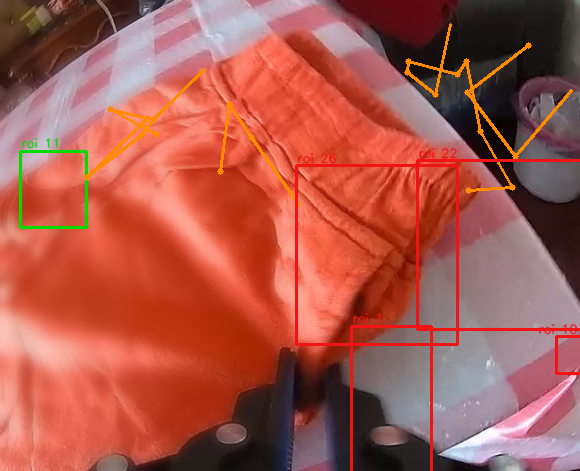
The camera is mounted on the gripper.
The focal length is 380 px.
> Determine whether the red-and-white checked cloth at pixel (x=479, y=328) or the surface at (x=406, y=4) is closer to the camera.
the red-and-white checked cloth at pixel (x=479, y=328)
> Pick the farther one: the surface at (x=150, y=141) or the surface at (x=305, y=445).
the surface at (x=150, y=141)
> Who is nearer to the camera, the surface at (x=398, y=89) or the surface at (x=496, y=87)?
the surface at (x=398, y=89)
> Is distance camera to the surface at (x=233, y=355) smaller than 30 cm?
yes
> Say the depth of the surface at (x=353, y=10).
55.0 cm
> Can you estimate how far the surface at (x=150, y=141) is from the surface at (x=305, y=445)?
17.9 cm
